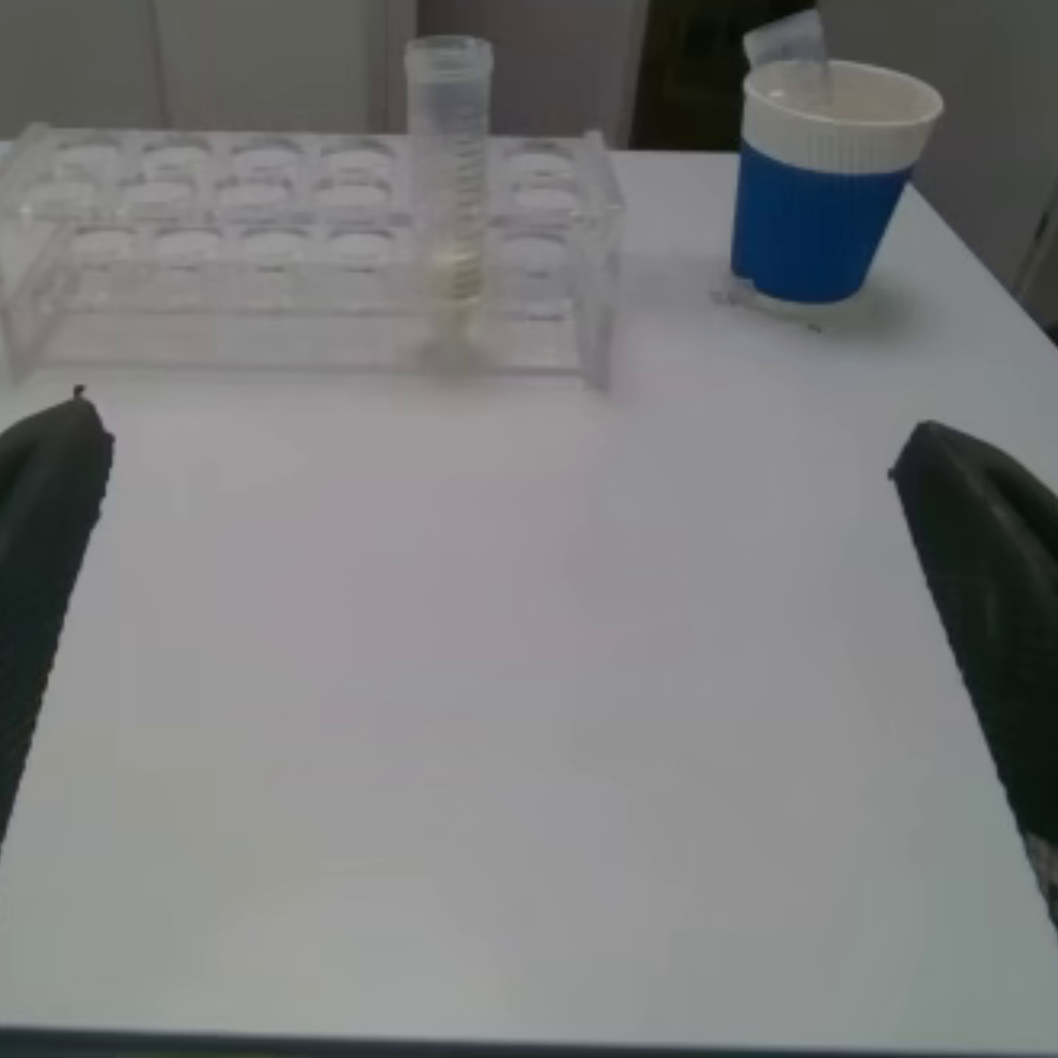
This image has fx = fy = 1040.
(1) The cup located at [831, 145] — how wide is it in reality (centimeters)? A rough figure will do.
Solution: 7
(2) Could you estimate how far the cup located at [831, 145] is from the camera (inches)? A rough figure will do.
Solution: 16
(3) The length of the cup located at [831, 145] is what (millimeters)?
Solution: 100
